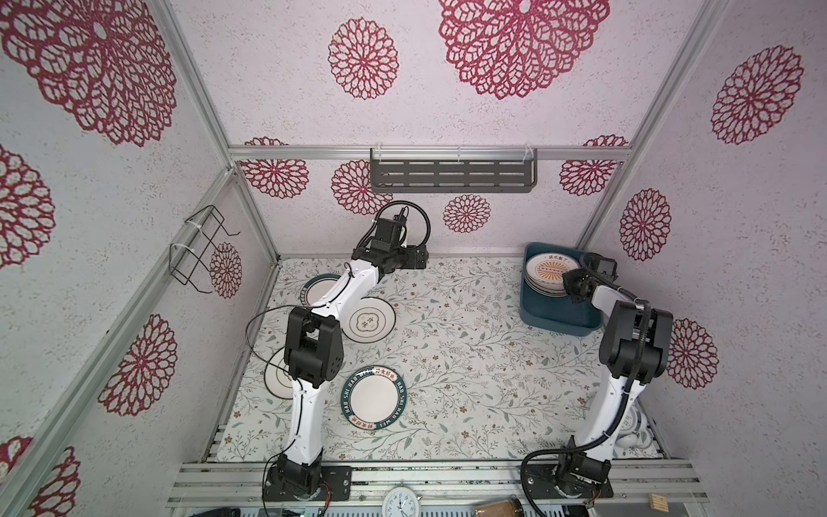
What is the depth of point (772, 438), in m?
0.607
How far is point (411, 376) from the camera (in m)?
0.931
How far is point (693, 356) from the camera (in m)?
0.780
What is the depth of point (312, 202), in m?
1.102
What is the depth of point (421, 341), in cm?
100.7
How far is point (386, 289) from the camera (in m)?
1.147
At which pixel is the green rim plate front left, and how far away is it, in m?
(373, 406), 0.868 m
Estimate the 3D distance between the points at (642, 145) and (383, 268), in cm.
83.9
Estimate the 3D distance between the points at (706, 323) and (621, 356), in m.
0.342
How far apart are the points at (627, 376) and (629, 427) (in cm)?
30.8
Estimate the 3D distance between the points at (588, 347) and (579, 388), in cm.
14.4
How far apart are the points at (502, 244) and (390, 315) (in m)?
0.552
